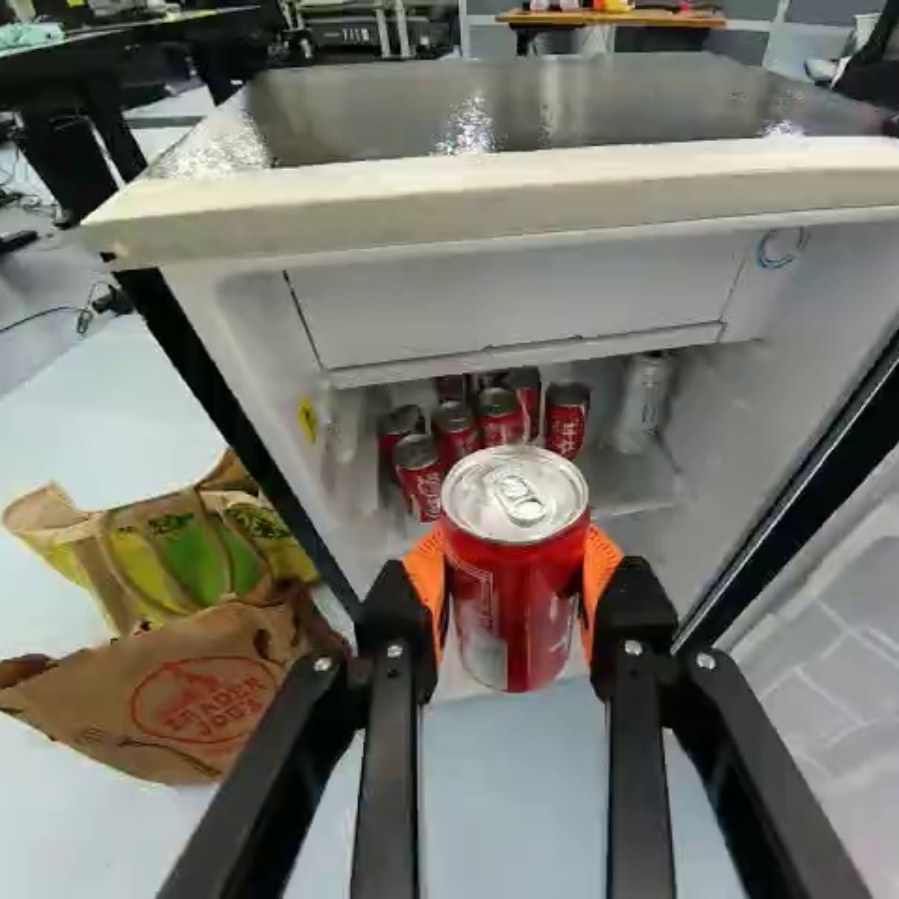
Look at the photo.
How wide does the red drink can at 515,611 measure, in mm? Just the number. 50
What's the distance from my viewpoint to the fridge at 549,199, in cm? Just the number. 20.1
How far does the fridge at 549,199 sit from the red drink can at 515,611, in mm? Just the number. 179
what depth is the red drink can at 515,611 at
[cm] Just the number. 16.9
